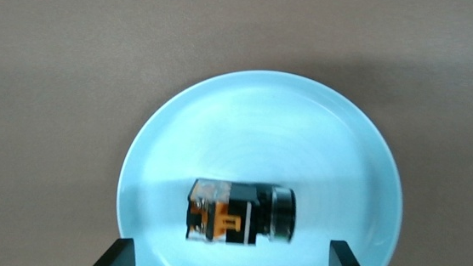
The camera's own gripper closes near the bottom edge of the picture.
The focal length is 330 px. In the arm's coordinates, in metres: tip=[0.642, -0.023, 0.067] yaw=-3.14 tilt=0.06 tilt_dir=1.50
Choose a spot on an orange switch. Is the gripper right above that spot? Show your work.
Orange switch: pixel (241, 215)
Where the gripper would land: (236, 228)
Error right in the picture ≈ 0.003 m
Error up in the picture ≈ 0.008 m
Picture right, in the arm's axes = (cos(yaw), sin(yaw)) = (cos(-3.14), sin(-3.14)) = (-1.000, -0.002)
Picture up, in the arm's axes = (-sin(yaw), cos(yaw)) = (0.002, -1.000)
Move = error right × picture right + error up × picture up = 0.003 × (-1.000, -0.002) + 0.008 × (0.002, -1.000) = (-0.003, -0.008) m
Goal = tip + move = (0.642, -0.023) + (-0.003, -0.008) = (0.639, -0.031) m
Distance to move = √((-0.003)² + (-0.008)²) = 0.009 m
Lined up (within 0.02 m)? 0.009 < 0.02, so yes
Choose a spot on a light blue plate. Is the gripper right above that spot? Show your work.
Light blue plate: pixel (259, 121)
Where the gripper would land: (236, 228)
Error right in the picture ≈ 0.015 m
Error up in the picture ≈ 0.062 m
Picture right, in the arm's axes = (cos(yaw), sin(yaw)) = (cos(-3.14), sin(-3.14)) = (-1.000, -0.002)
Picture up, in the arm's axes = (-sin(yaw), cos(yaw)) = (0.002, -1.000)
Move = error right × picture right + error up × picture up = 0.015 × (-1.000, -0.002) + 0.062 × (0.002, -1.000) = (-0.015, -0.062) m
Goal = tip + move = (0.642, -0.023) + (-0.015, -0.062) = (0.627, -0.085) m
Distance to move = √((-0.015)² + (-0.062)²) = 0.064 m
Lined up (within 0.02 m)? 0.064 ≥ 0.02, so no
